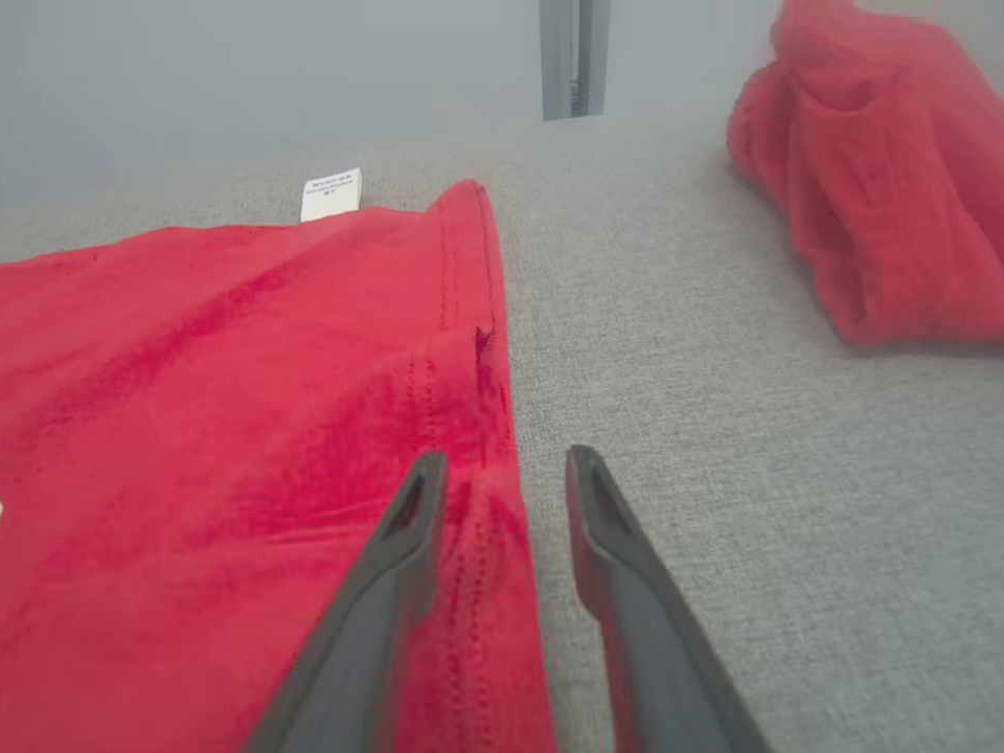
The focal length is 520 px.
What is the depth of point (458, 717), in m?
0.107
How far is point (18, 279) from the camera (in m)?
0.209
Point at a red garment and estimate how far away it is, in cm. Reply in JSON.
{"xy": [185, 388], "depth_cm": 16.4}
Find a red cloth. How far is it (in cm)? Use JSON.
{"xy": [956, 238], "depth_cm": 13.8}
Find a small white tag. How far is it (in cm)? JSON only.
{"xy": [328, 191], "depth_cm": 22.8}
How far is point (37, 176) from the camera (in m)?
0.560
